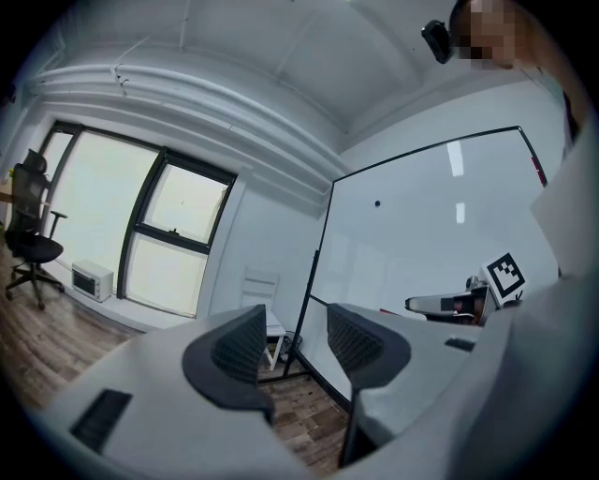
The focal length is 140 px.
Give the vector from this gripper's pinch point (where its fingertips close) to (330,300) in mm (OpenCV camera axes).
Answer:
(192, 322, 696)

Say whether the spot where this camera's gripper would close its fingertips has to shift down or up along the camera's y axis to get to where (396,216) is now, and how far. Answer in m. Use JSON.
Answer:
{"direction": "up", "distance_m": 0.163}

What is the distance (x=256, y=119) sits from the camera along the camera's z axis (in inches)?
39.53

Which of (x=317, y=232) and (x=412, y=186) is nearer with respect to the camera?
(x=412, y=186)

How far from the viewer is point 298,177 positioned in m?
1.644

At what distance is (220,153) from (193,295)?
153.3cm

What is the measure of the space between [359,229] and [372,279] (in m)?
0.296

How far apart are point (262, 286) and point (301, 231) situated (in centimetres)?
76.0

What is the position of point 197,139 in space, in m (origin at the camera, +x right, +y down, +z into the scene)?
(-1.011, -0.998, 1.077)

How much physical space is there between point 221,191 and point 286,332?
1.735 metres

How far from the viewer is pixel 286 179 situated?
1.584m

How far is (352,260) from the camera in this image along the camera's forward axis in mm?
770

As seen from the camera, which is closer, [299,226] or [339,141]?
[299,226]

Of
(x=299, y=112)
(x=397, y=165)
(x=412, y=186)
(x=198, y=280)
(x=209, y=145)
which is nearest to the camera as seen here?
(x=412, y=186)

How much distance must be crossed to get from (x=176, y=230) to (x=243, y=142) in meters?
1.163

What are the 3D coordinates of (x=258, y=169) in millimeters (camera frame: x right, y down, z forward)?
(-419, -747, 1417)

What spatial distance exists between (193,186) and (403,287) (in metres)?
1.947

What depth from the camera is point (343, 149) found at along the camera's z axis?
1.883 m

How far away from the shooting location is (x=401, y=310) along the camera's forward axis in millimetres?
475

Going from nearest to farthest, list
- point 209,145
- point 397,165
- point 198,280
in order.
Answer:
point 397,165, point 209,145, point 198,280

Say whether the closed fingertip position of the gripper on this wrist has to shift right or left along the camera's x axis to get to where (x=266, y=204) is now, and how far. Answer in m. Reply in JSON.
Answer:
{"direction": "left", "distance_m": 0.339}

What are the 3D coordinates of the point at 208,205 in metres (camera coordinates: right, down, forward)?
(-0.978, -0.357, 1.388)

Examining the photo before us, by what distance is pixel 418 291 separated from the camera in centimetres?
44.2

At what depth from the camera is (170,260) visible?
1190 millimetres

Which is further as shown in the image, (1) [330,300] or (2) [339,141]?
(2) [339,141]

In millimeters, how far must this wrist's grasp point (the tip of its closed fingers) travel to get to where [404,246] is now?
638

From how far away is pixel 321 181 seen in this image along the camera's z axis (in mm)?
1684
